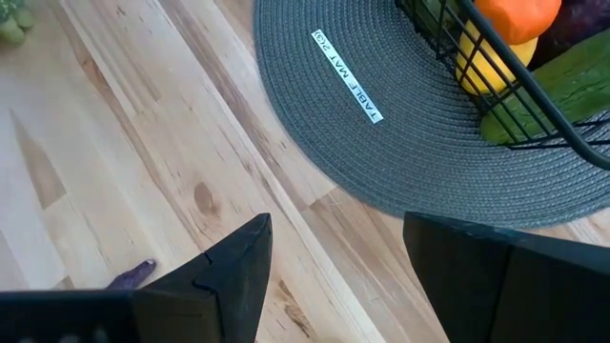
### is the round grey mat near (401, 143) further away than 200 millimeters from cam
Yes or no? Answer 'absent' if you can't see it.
Yes.

